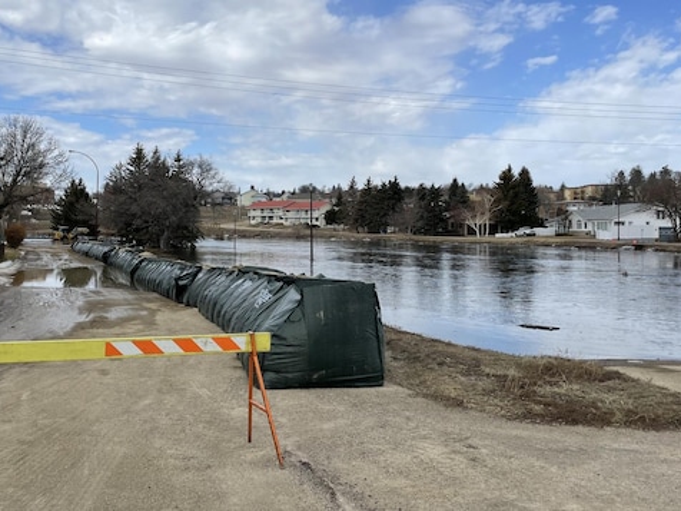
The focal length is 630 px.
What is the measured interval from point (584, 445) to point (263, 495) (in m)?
3.14

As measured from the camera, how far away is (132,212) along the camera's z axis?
5859cm

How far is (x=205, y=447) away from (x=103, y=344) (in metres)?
1.43

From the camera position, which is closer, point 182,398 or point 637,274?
point 182,398

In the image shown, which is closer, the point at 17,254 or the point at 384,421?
the point at 384,421

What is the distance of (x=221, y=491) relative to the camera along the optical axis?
15.5 feet

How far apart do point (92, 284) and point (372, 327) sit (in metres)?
20.2

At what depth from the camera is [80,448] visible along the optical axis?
5654 mm

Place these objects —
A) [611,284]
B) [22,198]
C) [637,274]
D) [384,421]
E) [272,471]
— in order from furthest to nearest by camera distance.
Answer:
[22,198] > [637,274] > [611,284] > [384,421] > [272,471]

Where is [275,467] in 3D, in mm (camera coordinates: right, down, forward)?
(-542, 1766, 5248)

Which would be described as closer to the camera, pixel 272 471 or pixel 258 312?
pixel 272 471

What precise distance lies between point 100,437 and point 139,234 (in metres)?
57.4

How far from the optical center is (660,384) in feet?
30.9

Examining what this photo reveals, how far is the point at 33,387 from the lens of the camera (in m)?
8.05

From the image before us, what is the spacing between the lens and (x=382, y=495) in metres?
4.66

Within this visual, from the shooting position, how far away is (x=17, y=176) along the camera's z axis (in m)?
51.7

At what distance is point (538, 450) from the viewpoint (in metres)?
5.75

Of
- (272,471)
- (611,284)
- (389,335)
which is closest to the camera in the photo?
(272,471)

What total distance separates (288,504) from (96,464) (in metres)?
1.79

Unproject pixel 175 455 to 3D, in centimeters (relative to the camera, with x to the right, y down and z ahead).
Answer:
(-144, 175, 550)

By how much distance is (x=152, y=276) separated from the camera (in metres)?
22.8

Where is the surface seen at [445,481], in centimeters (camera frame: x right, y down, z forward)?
(83, 178, 493)

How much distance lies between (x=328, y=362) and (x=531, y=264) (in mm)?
42814
